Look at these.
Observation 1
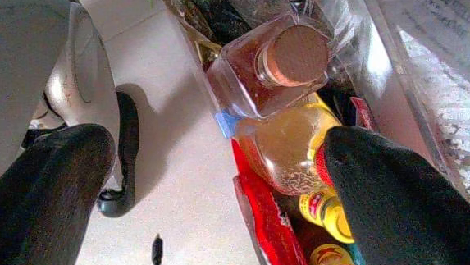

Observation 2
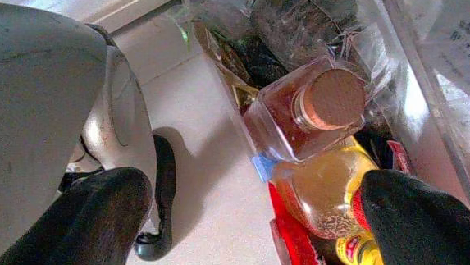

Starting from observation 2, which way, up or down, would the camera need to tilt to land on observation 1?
Down
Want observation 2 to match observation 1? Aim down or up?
Down
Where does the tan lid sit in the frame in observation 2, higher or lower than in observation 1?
Lower
